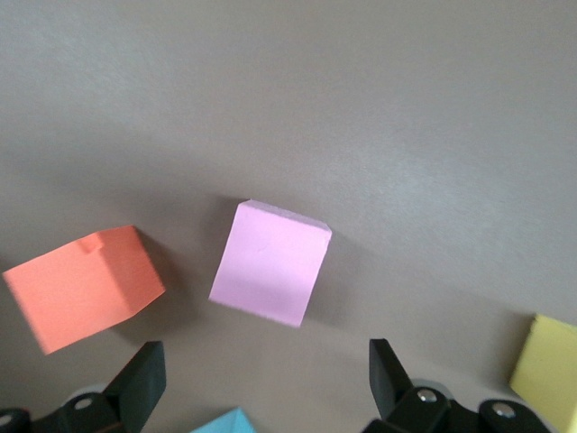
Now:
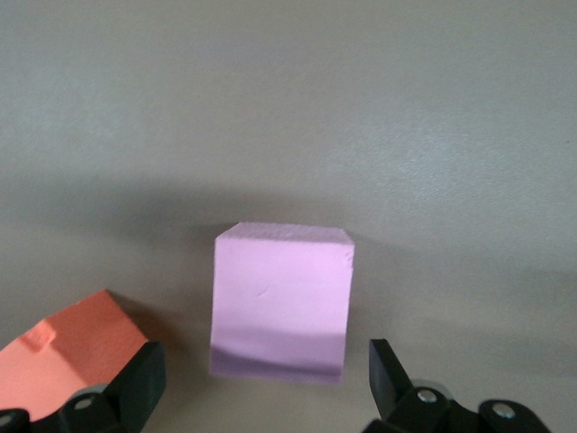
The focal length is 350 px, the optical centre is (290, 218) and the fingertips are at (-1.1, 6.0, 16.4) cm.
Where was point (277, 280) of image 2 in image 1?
[274, 244]
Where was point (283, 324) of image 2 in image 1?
[270, 276]
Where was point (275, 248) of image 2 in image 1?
[278, 221]
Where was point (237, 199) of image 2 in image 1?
[253, 182]
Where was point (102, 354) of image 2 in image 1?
[128, 269]
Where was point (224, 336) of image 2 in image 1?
[225, 275]
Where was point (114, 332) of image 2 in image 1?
[136, 258]
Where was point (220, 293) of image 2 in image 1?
[231, 244]
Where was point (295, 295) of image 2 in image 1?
[283, 257]
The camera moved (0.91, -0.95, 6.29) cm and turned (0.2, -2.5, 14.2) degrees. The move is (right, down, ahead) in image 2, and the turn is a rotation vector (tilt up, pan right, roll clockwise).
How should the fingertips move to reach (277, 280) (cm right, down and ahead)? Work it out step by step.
Same point in image 1: (274, 244)
Lens distortion: small
Corrected for the turn = (274, 244) rotated by (-0.2, 2.5, -14.2) degrees = (296, 246)
Shift in y = 246 - 280 = -34 px
Pixels from centre = 246 - 218 = 28 px
Depth = (focal length * move down - pixels from centre * move ahead) / shift = (350 * (-0.95) - 28 * 6.29) / (-34) = (-332.5 - 176.12) / (-34) = -508.62 / (-34) = 15.0 cm
Right of the camera = (x - centre x) * depth / focal length = (277 - 290) * 15.0 / 350 = -0.6 cm
Down from the camera = (y - centre y) * depth / focal length = (280 - 218) * 15.0 / 350 = 2.7 cm
Offset = (right, down, depth) - fingertips = (-0.6, 2.7, 15.0) - (-1.1, 6.0, 16.4) = (0.5, -3.3, -1.4) cm
Between the fingers? no
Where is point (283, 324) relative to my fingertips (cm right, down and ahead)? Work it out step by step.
Same point in image 1: (270, 276)
Lens distortion: small
Corrected for the turn = (270, 276) rotated by (-0.2, 2.5, -14.2) degrees = (300, 278)
Shift in y = 278 - 324 = -46 px
Pixels from centre = 278 - 218 = 60 px
Depth = (focal length * move down - pixels from centre * move ahead) / shift = (350 * (-0.95) - 60 * 6.29) / (-46) = (-332.5 - 377.4) / (-46) = -709.9 / (-46) = 15.4 cm
Right of the camera = (x - centre x) * depth / focal length = (283 - 290) * 15.4 / 350 = -0.3 cm
Down from the camera = (y - centre y) * depth / focal length = (324 - 218) * 15.4 / 350 = 4.7 cm
Offset = (right, down, depth) - fingertips = (-0.3, 4.7, 15.4) - (-1.1, 6.0, 16.4) = (0.8, -1.3, -1.0) cm
Between the fingers? maybe
